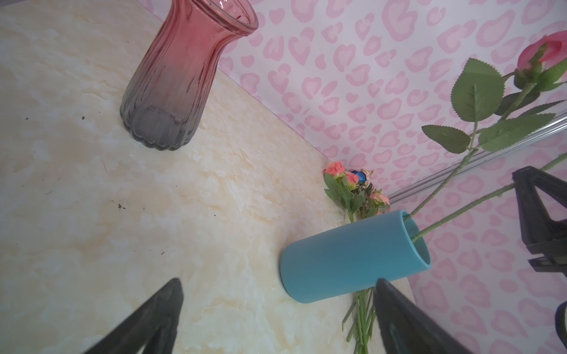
How far sideways must you move the gripper to be aligned with the blue vase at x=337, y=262? (Unit: meters) Tell me briefly.
0.090 m to the right, roughly.
Along the approach axis only, how far from the fingertips to the blue vase? (Unit: meters) Tell me briefly.
That'd be 0.139 m.
